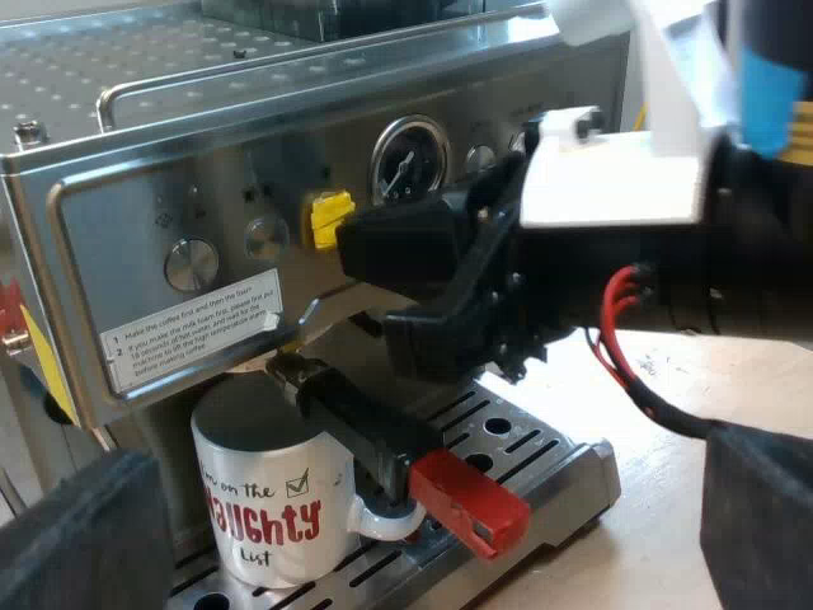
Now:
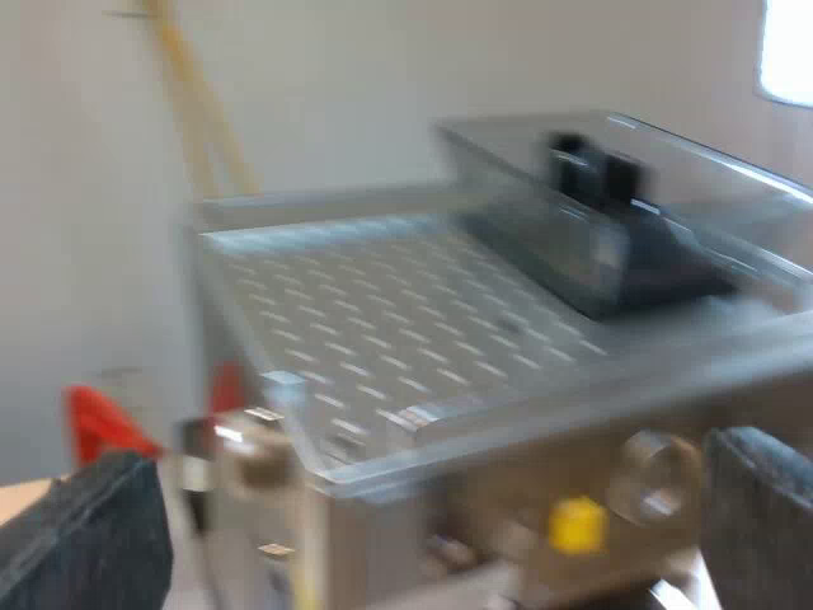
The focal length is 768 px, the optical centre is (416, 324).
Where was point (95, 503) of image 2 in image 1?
on the gripper
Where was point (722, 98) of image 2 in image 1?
out of view
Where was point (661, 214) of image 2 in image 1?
out of view
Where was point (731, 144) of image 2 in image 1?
out of view
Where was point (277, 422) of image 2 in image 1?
out of view
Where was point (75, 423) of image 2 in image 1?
out of view
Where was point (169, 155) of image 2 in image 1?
out of view
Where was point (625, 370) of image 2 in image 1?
[365, 61]
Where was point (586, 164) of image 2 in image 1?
out of view
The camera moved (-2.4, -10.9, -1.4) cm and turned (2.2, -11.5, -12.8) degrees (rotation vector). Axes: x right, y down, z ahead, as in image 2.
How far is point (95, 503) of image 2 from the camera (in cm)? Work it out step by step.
In image 1: it moves with the camera, so can't triangulate
Depth ≈ 10.0 cm
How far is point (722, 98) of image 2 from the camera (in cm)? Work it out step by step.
In image 1: out of view, so can't triangulate
Depth ≈ 85.9 cm
